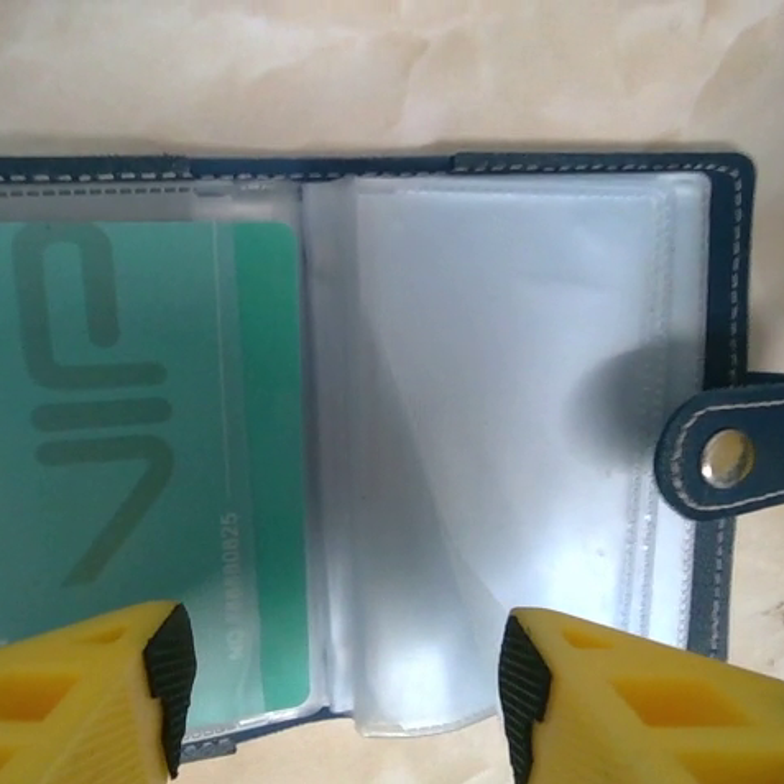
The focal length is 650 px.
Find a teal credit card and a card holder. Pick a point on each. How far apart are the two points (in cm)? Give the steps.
Teal credit card: pixel (115, 360), depth ≈ 9.9 cm
Card holder: pixel (357, 406), depth ≈ 10.9 cm
Gap across the image ≈ 3.8 cm
Depth gap = 10.9 − 9.9 = 1.0 cm
Distance = √(gap across the image² + depth gap²) = √(3.8² + 1.0²) = 3.9 cm
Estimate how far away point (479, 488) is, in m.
0.116
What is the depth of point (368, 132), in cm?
10.8
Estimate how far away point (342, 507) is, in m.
0.113
